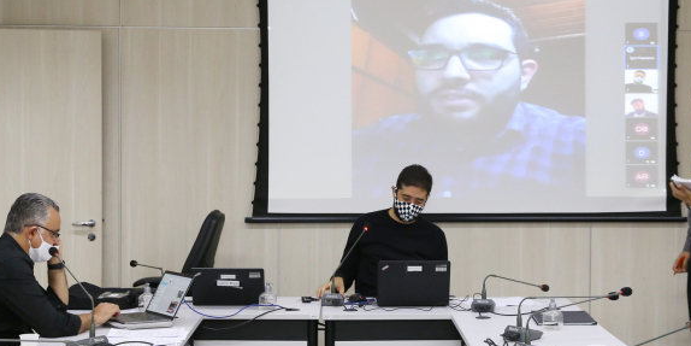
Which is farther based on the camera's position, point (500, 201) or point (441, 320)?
point (500, 201)

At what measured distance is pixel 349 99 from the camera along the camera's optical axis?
15.2ft

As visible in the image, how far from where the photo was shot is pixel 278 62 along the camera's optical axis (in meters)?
4.63

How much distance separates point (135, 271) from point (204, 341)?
1.67m

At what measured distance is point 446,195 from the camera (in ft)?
15.2

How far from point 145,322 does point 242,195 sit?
5.85ft

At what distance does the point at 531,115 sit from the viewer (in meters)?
4.60

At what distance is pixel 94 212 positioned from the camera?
4.59 metres

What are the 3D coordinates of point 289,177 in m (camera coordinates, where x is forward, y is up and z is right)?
(4.65, -0.03, -0.34)

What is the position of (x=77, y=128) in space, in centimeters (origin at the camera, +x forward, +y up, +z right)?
(458, 26, -159)

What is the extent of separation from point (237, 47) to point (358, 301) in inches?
76.5

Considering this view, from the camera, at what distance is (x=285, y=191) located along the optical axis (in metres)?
4.66

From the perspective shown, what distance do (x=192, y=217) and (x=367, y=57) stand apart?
4.81 feet

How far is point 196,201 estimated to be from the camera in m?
4.70

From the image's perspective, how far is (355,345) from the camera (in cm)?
324

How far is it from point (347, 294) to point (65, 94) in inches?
82.6

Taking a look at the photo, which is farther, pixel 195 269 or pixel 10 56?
pixel 10 56

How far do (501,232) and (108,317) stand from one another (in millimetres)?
2527

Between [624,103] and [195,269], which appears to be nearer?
[195,269]

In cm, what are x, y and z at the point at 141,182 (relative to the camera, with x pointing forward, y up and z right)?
(470, -6, -125)

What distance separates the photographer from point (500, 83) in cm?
459
